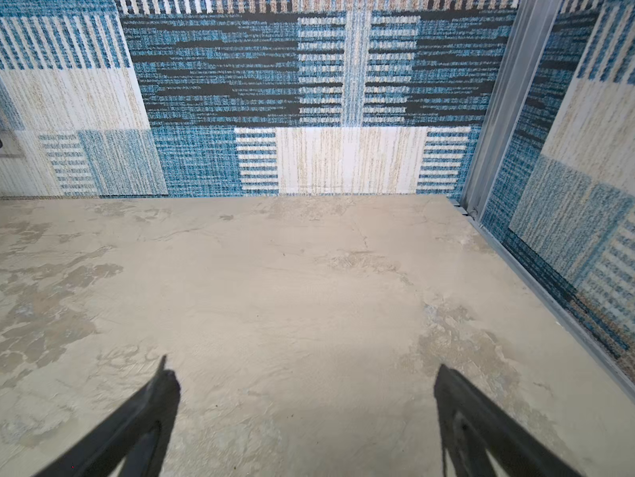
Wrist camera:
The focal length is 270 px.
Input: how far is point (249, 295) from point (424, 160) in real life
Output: 37.2 cm
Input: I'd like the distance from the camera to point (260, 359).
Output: 23.1 cm
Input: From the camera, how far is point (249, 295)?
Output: 28.8 cm
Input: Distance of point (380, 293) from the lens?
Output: 29.5 cm
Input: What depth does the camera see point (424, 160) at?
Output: 47.7 cm
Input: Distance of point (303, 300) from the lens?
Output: 28.4 cm
